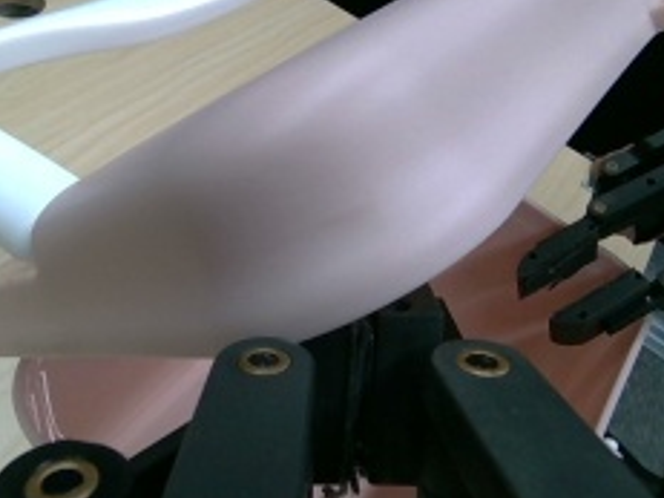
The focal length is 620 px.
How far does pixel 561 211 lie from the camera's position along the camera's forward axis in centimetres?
51.1

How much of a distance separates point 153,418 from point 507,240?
190mm

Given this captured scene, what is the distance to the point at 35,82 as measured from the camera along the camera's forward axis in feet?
1.397

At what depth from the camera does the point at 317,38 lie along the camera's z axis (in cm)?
56.5

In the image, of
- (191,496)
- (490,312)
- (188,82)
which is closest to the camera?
(191,496)

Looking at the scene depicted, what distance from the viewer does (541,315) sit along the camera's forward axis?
31.6 cm

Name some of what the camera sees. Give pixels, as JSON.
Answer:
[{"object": "pink panel", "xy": [366, 177]}]

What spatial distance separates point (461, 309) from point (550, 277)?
76 mm

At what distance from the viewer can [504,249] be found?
30.9 centimetres

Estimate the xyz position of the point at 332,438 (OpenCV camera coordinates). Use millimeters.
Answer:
(0, 26, 85)

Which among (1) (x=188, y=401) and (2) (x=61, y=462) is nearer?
(2) (x=61, y=462)

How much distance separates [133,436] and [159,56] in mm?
314

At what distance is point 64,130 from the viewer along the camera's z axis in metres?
0.404

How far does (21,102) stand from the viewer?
0.410 m

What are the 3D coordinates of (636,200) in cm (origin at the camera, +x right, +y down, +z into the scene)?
(12.7, -2.1, 27.0)

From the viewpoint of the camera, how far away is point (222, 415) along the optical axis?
0.064 metres

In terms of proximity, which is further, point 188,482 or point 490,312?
point 490,312

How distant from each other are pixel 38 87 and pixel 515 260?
13.36 inches
